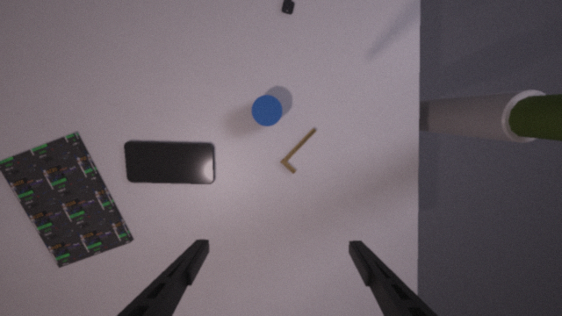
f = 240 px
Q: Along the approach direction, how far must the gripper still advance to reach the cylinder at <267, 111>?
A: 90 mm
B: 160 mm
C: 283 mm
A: C
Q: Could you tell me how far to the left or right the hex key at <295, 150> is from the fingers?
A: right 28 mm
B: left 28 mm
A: A
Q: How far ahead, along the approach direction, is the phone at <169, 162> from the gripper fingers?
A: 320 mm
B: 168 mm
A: A
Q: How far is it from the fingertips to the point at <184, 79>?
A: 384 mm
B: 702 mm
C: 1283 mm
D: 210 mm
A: A
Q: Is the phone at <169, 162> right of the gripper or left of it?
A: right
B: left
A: B
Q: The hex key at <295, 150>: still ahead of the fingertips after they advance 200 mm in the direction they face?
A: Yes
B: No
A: A
